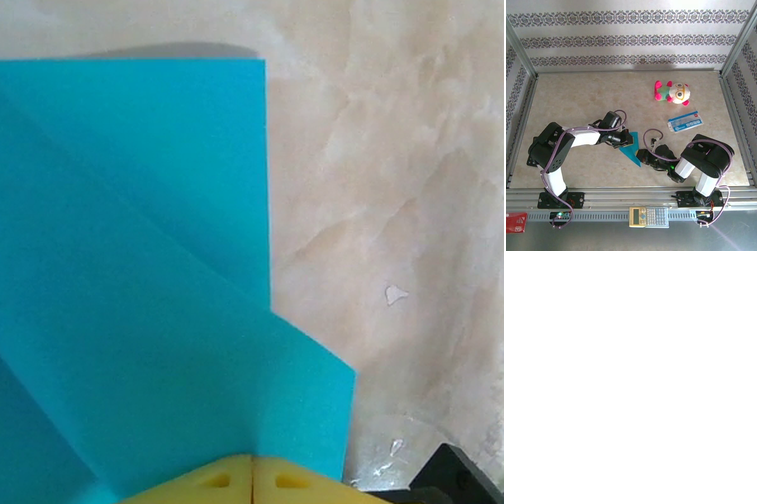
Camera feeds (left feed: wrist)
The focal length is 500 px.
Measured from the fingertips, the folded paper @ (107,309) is 1.7 inches away.
